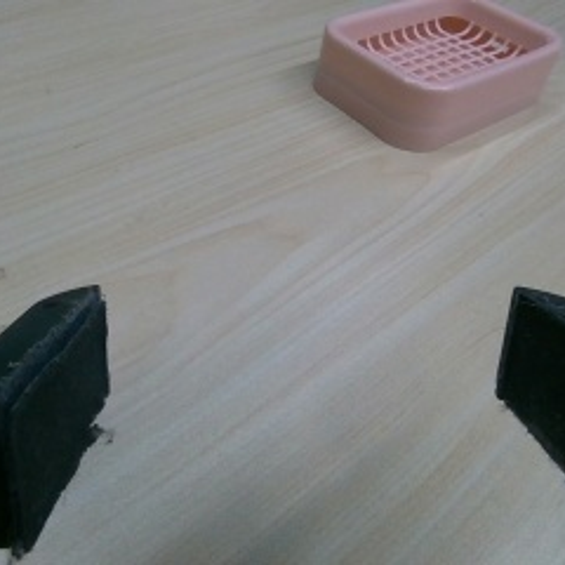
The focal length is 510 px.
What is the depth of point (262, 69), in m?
0.30
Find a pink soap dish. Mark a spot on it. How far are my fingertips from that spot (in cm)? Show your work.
Where the fingertips would meet: pixel (302, 316), depth ≈ 11.4 cm
Pink soap dish: pixel (434, 64), depth ≈ 28.2 cm
Forward = object depth − fingertip depth = 28.2 − 11.4 = 16.8 cm
Right of the fingertips ≈ 8.8 cm
Down from the fingertips ≈ -12.9 cm
Straight-line distance = √(forward² + right² + down²) = √(16.8² + 8.8² + (-12.9)²) = 22.9 cm
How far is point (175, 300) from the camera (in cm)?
18.9
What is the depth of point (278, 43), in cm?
31.9
